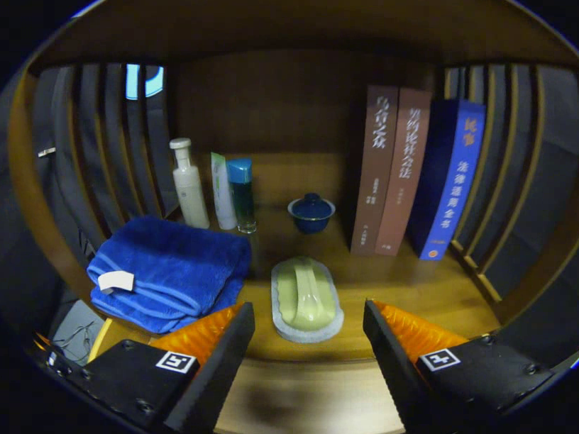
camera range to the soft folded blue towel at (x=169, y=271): 224mm.
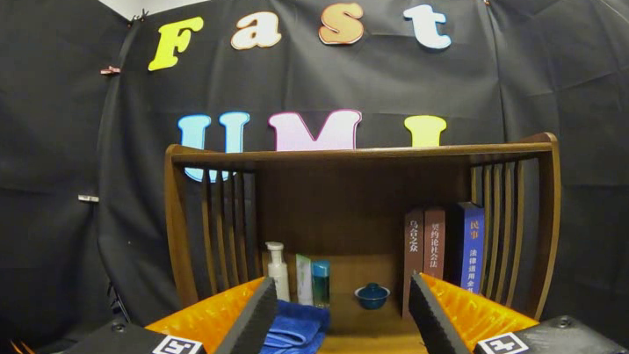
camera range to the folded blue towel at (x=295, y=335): 391mm.
